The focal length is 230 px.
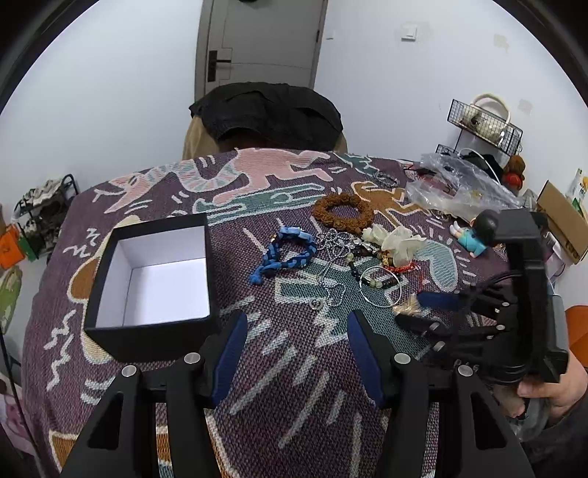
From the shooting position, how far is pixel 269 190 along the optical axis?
1.179ft

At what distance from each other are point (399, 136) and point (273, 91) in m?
0.69

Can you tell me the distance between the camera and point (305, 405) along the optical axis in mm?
146

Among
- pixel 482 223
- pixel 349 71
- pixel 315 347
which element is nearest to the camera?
pixel 315 347

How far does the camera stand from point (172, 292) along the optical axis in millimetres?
196

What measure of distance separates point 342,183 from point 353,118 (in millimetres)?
1071

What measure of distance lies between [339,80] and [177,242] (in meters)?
1.54

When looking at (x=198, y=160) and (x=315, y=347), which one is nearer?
(x=315, y=347)

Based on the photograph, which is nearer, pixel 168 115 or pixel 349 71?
pixel 349 71

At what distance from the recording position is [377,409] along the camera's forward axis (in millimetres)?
144

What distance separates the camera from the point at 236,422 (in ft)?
0.42

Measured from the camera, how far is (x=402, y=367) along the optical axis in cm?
6.7

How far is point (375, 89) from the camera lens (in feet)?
3.08

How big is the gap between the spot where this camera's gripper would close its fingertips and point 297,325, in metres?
0.07

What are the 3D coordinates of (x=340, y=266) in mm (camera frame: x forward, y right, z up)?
(255, 50, -12)

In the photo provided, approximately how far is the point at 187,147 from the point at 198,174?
277 mm

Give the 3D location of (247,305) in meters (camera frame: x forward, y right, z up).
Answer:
(0.205, -0.045, -0.046)

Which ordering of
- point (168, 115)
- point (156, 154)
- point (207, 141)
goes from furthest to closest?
point (156, 154) → point (168, 115) → point (207, 141)

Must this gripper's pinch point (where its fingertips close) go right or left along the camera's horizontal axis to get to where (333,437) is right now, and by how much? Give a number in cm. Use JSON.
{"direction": "right", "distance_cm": 2.8}

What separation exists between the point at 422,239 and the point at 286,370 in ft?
0.75

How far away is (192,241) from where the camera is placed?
0.660ft

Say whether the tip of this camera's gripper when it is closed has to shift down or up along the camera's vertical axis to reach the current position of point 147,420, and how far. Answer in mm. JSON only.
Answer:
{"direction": "down", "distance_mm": 23}

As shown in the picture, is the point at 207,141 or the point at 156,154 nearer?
the point at 207,141

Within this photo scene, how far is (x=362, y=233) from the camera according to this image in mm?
290

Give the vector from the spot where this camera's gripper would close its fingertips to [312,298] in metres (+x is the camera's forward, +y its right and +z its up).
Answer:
(0.089, 0.016, -0.007)

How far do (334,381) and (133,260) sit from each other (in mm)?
229

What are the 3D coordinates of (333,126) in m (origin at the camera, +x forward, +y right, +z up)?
(0.631, 0.118, 0.413)
